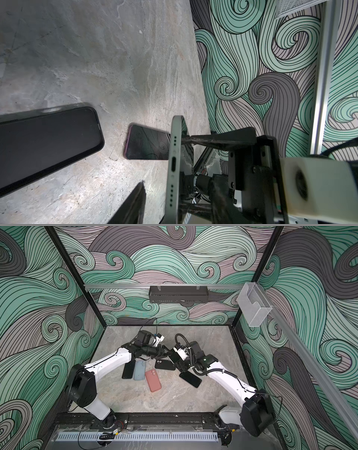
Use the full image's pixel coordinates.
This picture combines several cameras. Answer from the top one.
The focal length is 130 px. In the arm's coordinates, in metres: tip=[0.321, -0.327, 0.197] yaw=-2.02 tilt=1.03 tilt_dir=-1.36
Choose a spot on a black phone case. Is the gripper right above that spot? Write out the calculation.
Black phone case: pixel (48, 139)
Going straight down, the gripper lands at: (85, 155)
Gap right in the image ≈ -0.043 m
Gap up in the image ≈ 0.027 m
Image right, in the arm's axes = (cos(yaw), sin(yaw)) = (cos(-2.02), sin(-2.02)) = (-0.434, -0.901)
Image up, in the arm's axes = (-sin(yaw), cos(yaw)) = (0.901, -0.434)
Move = gap right · image right + gap up · image up = -0.043 · (-0.434, -0.901) + 0.027 · (0.901, -0.434) = (0.043, 0.027) m
New position = tip + move = (0.321, -0.327) + (0.043, 0.027) = (0.364, -0.300) m
Distance to move = √(0.043² + 0.027²) = 0.051 m
Lined up (within 0.02 m)? 0.051 ≥ 0.02, so no
